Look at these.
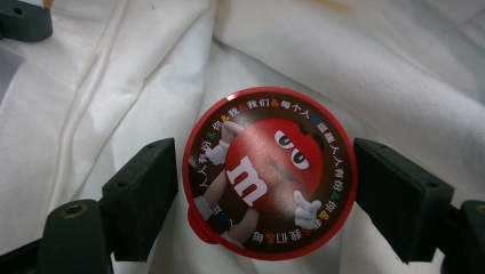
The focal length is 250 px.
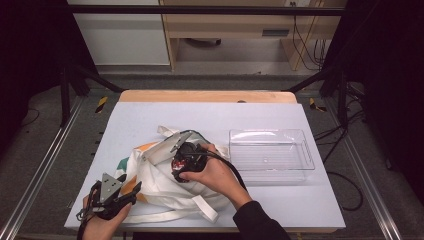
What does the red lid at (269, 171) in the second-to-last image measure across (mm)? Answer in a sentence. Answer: It's about 62 mm across.
